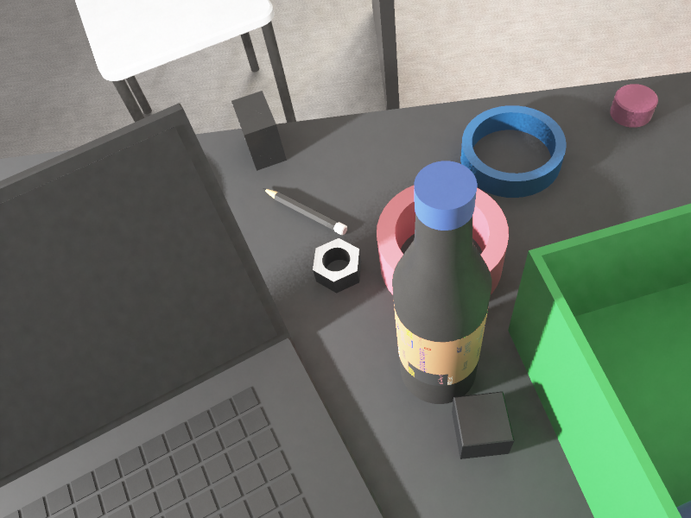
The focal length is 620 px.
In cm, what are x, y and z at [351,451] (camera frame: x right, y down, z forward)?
(0.4, 14.2, 45.2)

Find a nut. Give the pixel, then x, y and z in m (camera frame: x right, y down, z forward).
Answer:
[334,254], at (-0.010, -0.004, 0.546)

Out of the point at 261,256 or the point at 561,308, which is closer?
the point at 561,308

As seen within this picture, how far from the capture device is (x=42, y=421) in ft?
1.465

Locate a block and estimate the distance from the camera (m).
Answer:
(259, 130), 0.581 m

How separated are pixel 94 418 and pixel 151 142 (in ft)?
0.749

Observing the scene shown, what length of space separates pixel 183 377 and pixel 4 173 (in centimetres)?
35.1

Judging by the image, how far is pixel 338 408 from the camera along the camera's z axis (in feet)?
1.579

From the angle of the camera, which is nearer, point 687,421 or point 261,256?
point 687,421

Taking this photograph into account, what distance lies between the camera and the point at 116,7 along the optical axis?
1.552m

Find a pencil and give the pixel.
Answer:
(308, 211)

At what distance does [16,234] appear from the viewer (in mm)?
361

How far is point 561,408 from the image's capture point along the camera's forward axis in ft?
1.394

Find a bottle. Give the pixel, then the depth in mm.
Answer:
[441, 287], 340 mm

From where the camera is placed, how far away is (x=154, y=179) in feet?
1.239

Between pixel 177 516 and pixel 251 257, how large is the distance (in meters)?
0.192

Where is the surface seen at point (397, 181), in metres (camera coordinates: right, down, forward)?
(0.051, -0.075, 0.595)

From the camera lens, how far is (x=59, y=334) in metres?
0.411

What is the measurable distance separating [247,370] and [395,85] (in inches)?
53.14

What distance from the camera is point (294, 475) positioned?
1.464 feet

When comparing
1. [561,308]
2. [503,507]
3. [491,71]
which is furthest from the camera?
[491,71]
